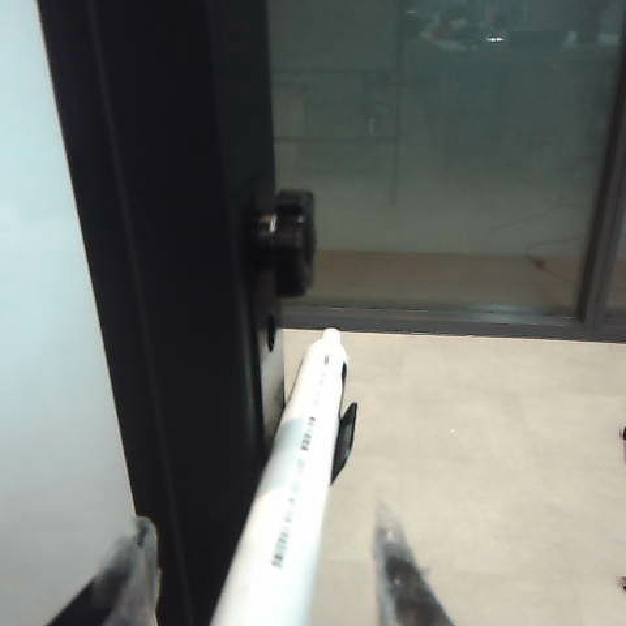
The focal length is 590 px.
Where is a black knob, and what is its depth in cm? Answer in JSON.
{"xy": [284, 235], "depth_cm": 11.5}
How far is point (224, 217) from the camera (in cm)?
10.4
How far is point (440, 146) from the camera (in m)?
1.673
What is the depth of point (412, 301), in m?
1.902
